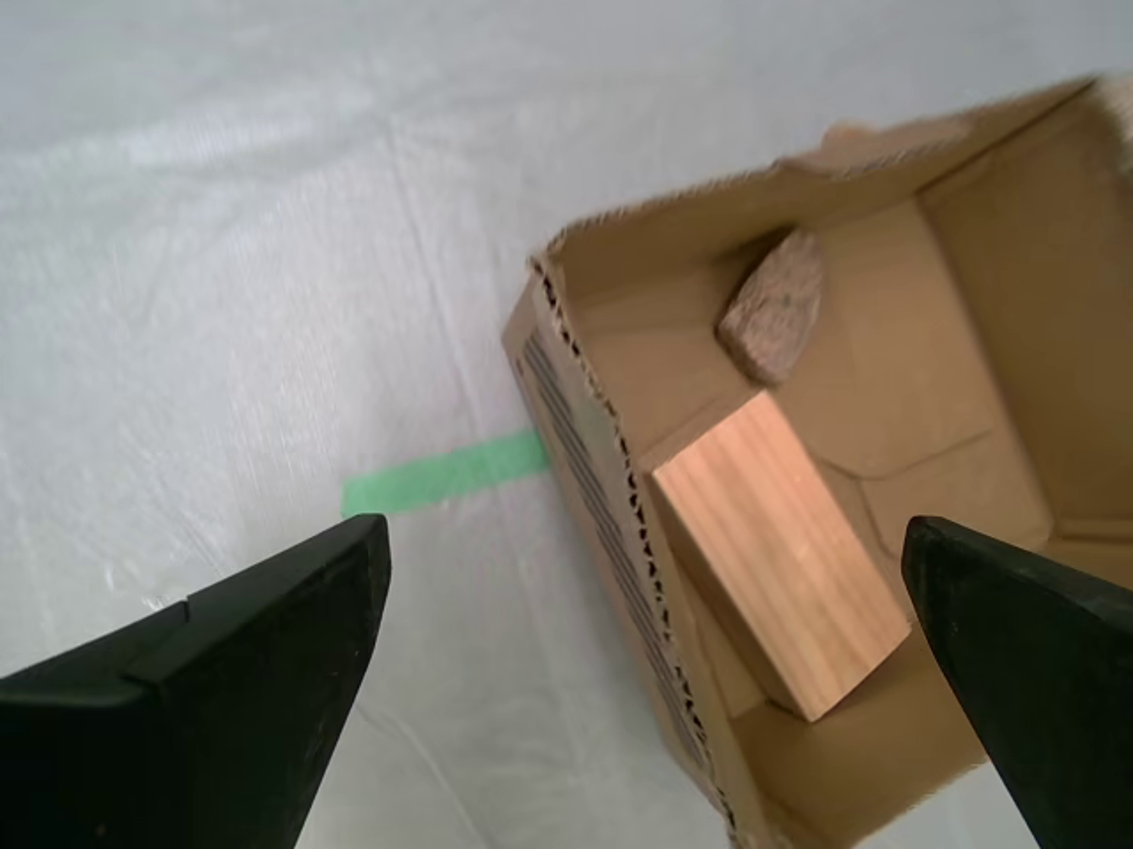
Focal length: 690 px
Lengthwise, the wooden block at (762, 535) comes in at around 119 millimeters.
In reality, the wooden block at (762, 535) is 63 millimeters wide.
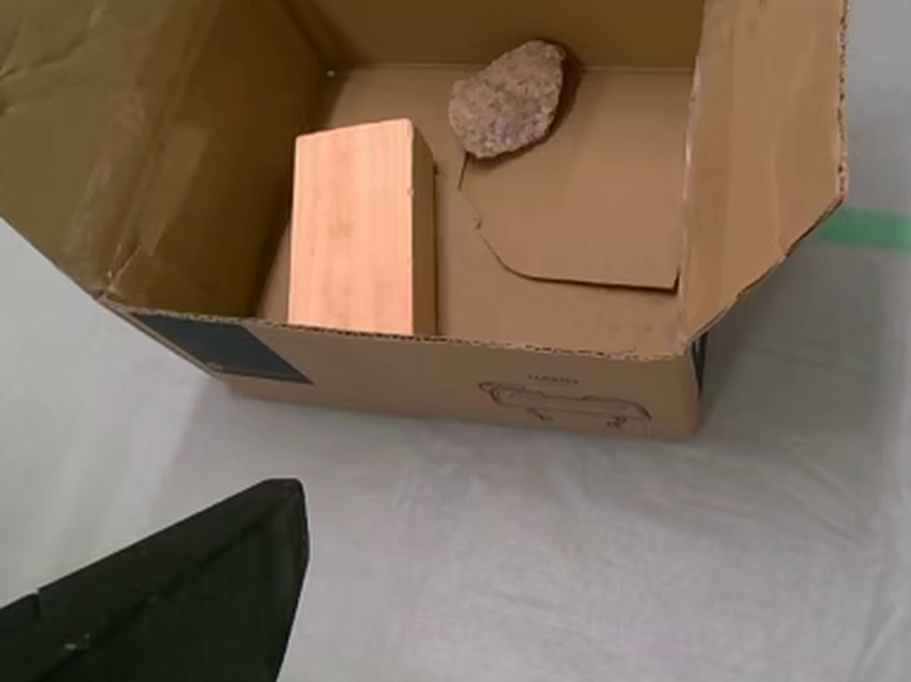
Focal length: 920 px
In reality, the rock is 58 millimeters wide.
